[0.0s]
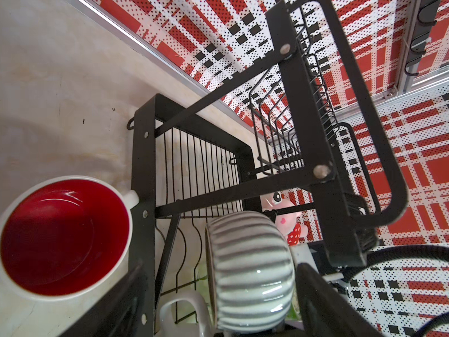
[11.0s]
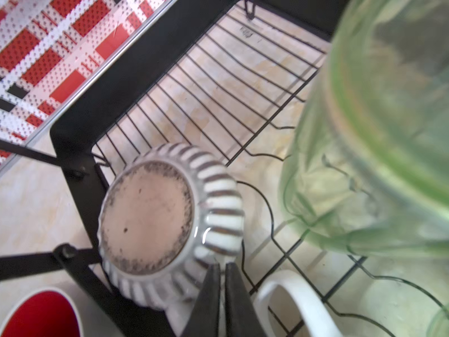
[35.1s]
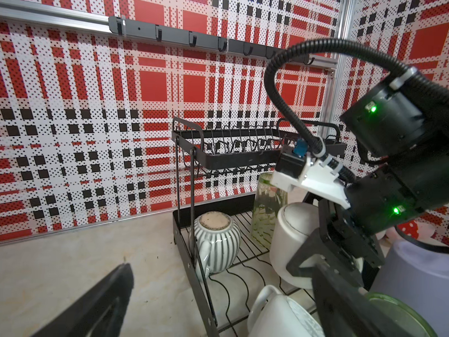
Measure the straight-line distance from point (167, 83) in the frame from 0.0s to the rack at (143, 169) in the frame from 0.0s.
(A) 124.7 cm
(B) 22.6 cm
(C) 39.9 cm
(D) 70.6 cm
B
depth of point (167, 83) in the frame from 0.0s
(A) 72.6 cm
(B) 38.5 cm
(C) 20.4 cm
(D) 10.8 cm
B
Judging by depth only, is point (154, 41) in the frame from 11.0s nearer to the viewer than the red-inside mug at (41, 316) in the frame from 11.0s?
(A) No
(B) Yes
A
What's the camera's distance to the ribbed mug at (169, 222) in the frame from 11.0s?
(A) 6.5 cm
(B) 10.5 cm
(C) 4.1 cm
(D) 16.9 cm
B
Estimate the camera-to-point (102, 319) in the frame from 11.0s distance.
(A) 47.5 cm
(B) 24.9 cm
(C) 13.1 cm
C
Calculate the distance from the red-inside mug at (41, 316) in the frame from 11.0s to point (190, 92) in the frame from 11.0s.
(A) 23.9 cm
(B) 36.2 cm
A
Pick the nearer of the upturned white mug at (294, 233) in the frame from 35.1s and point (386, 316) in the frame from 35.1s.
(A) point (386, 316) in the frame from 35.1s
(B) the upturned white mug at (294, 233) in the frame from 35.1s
A
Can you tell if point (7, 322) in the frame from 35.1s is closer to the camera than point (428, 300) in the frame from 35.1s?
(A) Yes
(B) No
B
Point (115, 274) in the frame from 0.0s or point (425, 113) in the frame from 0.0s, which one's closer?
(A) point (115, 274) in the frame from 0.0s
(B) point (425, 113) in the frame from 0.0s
A
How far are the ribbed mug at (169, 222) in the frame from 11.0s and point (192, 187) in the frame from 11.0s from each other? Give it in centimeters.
2.2 cm.
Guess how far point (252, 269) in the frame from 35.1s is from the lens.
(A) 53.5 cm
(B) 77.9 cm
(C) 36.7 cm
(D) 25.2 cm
C
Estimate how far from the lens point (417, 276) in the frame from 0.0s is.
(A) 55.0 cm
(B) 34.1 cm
A
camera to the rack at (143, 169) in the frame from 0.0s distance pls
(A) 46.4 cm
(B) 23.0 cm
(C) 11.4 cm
B
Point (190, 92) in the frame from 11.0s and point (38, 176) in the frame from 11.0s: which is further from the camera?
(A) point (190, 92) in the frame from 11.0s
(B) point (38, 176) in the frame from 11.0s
B
